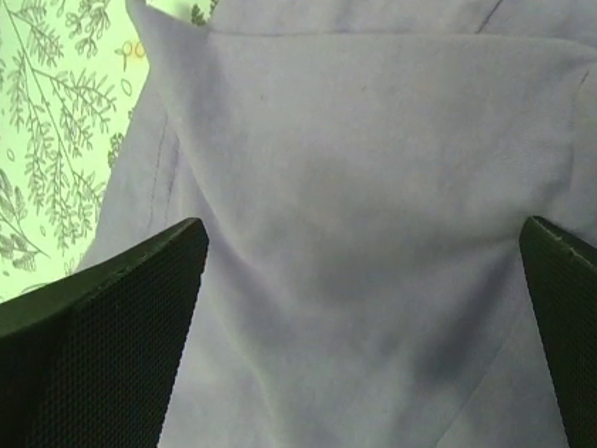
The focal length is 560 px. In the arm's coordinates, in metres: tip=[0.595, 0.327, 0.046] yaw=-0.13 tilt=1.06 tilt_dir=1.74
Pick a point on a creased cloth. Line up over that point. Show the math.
Creased cloth: pixel (383, 135)
Going straight down, the gripper lands at: (388, 228)
Error right in the picture ≈ -0.003 m
Error up in the picture ≈ 0.028 m
Picture right, in the arm's axes = (cos(yaw), sin(yaw)) = (cos(-0.13), sin(-0.13)) = (0.992, -0.130)
Picture up, in the arm's axes = (-sin(yaw), cos(yaw)) = (0.130, 0.992)
Move = error right × picture right + error up × picture up = -0.003 × (0.992, -0.130) + 0.028 × (0.130, 0.992) = (0.001, 0.028) m
Goal = tip + move = (0.595, 0.327) + (0.001, 0.028) = (0.596, 0.355) m
Length of the move = √(0.001² + 0.028²) = 0.028 m
Lined up before moving (within 0.02 m)? 0.028 ≥ 0.02, so no
